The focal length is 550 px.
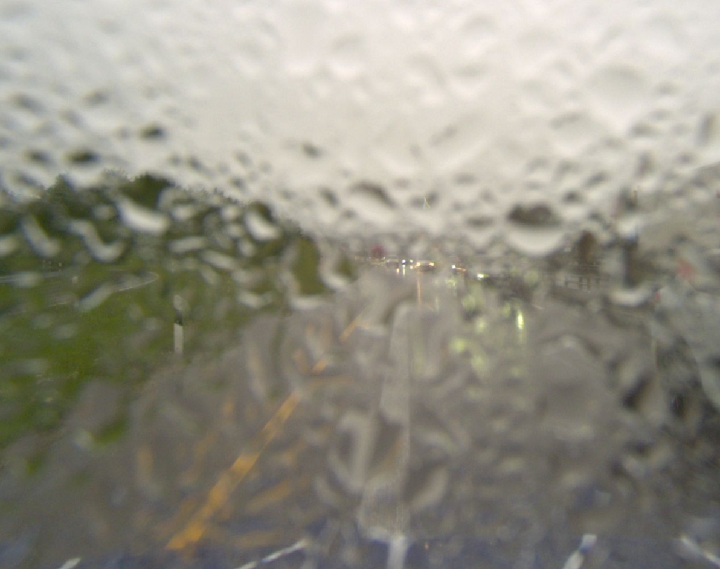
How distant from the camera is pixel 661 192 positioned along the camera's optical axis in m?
18.0

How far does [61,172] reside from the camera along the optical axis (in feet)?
268

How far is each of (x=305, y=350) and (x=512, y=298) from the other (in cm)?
1189

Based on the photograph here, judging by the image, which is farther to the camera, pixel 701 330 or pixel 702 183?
pixel 702 183

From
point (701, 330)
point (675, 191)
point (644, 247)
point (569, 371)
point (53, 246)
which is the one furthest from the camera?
point (53, 246)

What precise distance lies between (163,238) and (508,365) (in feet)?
249

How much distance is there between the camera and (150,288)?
88.4 feet

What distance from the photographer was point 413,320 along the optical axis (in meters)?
14.3

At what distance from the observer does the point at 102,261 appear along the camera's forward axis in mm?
71510

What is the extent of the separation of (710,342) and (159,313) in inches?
642

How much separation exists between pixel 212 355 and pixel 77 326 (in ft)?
21.5

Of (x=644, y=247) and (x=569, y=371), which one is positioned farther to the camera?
(x=644, y=247)

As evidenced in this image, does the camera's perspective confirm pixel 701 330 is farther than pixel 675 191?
No

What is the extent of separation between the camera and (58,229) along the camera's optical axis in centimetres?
7744

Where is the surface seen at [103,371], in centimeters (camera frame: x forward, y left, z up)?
(797, 347, -118)

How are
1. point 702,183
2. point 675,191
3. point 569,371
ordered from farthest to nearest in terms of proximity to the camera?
point 675,191
point 702,183
point 569,371

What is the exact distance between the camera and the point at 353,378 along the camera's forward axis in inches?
302

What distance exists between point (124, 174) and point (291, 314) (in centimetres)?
7258

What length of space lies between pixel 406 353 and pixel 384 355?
0.48 metres

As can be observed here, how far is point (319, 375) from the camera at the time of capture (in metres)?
7.95

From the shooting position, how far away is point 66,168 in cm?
8226

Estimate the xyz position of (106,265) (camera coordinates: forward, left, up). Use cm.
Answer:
(6437, 2800, 226)

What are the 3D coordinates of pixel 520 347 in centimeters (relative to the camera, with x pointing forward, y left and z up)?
(961, -290, -112)
